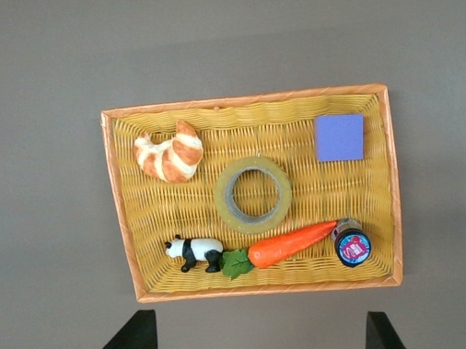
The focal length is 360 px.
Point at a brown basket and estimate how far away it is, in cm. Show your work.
Pixel: (272, 125)
Opposite edges: (117, 209), (397, 182)
Size in the image = √((397 − 117)² + (209 − 182)²) = 281 px
Physical size ≈ 39.4 cm
Distance from the camera = focal length × physical size / size in the image = 360 × 39.4 / 281 = 50.5 cm
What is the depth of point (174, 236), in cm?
57.0
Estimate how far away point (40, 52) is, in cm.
53.7
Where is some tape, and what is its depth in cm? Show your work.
Pixel: (237, 219)
Opposite edges: (215, 195), (291, 195)
Size in the image = 291 − 215 = 76 px
Physical size ≈ 10.9 cm
Distance from the camera = focal length × physical size / size in the image = 360 × 10.9 / 76 = 51.6 cm
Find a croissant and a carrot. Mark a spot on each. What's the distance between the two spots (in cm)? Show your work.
Croissant: at (171, 161), depth ≈ 50.5 cm
Carrot: at (272, 250), depth ≈ 53.5 cm
Difference in the image plane ≈ 19.1 cm
Depth difference = 53.5 − 50.5 = 3.0 cm
Distance = √(difference in the image plane² + depth difference²) = √(19.1² + 3.0²) = 19.3 cm
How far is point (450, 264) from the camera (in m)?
0.570
